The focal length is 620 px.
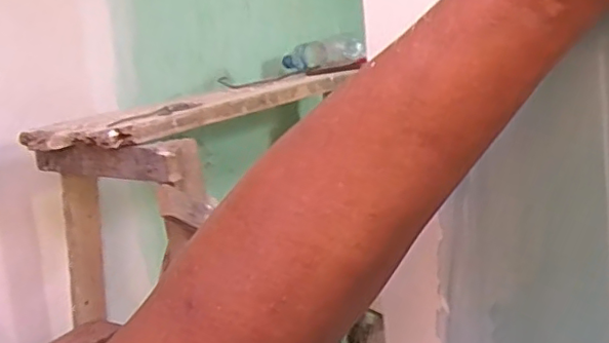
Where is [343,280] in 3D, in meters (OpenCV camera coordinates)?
(0.016, 0.044, 0.251)

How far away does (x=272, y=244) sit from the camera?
0.245 meters

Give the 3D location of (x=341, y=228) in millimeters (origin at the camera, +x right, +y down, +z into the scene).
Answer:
(14, 22, 242)

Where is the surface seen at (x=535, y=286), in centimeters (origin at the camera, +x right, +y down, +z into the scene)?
(11.7, 5.9, 32.3)

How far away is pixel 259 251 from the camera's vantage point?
244 mm

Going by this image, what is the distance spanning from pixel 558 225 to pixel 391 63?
133 millimetres

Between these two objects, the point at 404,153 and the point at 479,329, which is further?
the point at 479,329

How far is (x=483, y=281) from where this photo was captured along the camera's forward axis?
34.0 cm

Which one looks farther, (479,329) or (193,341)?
(479,329)

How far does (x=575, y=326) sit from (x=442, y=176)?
130 mm

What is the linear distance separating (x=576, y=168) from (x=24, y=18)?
1.188 metres

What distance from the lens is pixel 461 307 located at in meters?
0.354

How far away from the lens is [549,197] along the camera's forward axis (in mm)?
308

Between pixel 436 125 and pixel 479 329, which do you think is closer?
pixel 436 125

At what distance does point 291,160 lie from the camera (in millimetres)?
250

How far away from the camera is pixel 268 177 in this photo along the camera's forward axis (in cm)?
25.3

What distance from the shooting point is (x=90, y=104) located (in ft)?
4.305

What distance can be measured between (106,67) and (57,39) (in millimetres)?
112

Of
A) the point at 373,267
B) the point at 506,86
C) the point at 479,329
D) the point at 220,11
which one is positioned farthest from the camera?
the point at 220,11

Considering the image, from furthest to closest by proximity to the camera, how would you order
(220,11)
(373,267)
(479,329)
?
(220,11) → (479,329) → (373,267)

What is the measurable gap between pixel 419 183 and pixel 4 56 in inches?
45.50

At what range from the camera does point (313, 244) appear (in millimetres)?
241

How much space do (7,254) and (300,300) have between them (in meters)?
1.117
